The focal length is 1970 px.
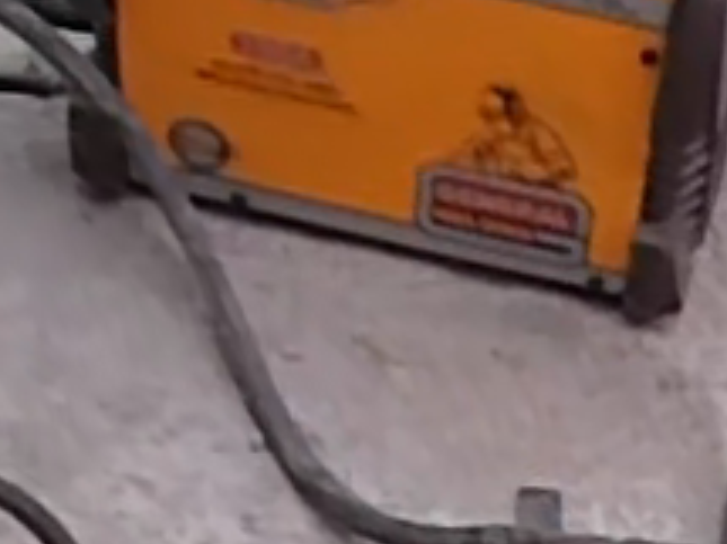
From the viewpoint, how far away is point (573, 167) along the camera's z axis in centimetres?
85.4

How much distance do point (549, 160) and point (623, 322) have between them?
8.8 cm

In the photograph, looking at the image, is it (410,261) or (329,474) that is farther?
(410,261)

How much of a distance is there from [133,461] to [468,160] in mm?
196

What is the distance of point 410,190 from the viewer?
2.940 feet

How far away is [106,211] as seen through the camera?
93.4 cm

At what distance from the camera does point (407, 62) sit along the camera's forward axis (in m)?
0.851

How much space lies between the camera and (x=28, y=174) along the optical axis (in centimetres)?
97.0

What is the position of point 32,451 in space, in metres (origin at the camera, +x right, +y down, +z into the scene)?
(-0.135, 0.074, 0.828)

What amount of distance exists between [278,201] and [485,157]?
0.354ft

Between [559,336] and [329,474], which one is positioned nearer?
[329,474]

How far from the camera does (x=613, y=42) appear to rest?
811 mm

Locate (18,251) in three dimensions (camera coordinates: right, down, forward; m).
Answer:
(-0.158, -0.009, 0.929)

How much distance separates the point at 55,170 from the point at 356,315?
0.593 feet

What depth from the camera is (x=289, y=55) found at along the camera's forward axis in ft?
2.853

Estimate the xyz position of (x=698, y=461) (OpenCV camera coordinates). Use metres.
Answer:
(0.143, 0.081, 0.835)

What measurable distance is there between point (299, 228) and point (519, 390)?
0.138 meters

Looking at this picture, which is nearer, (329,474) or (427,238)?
(329,474)

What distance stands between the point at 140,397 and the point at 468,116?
18.5cm

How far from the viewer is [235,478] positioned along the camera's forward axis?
818mm

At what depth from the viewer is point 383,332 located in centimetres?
89.0
